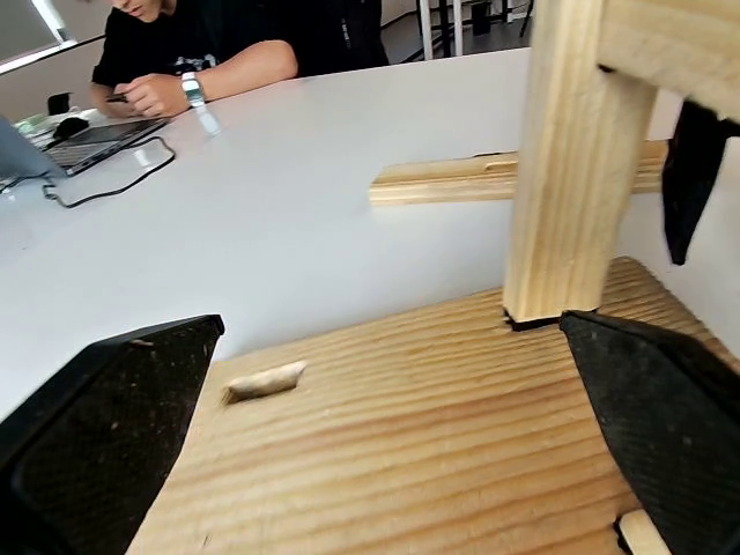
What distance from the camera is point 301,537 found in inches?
4.70

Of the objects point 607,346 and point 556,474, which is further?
point 556,474

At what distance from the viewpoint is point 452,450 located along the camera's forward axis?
12.9cm

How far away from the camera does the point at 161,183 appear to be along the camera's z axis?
439mm

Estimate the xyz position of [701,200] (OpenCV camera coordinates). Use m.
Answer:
(0.130, -0.040, 0.141)

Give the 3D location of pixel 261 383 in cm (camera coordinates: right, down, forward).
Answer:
(-5.7, 4.0, 16.9)

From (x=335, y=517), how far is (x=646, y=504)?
94 millimetres

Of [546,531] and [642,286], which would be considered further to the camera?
[642,286]

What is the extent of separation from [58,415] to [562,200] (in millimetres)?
144

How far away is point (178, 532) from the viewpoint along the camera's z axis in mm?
127

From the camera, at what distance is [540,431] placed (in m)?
0.128

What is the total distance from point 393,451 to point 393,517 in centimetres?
2.1

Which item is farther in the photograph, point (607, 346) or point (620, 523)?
point (620, 523)

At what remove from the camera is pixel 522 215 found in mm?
135

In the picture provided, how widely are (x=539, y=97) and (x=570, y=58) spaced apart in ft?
0.042

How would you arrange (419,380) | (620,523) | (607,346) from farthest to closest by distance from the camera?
1. (419,380)
2. (620,523)
3. (607,346)

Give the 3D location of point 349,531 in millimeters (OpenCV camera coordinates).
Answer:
(-10, 78, 118)

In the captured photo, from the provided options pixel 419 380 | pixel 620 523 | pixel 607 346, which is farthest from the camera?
pixel 419 380

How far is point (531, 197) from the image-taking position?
0.127 meters

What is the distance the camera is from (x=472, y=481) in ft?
0.397

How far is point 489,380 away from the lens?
0.144 metres

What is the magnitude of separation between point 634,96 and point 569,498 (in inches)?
4.96

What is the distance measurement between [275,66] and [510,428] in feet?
2.729
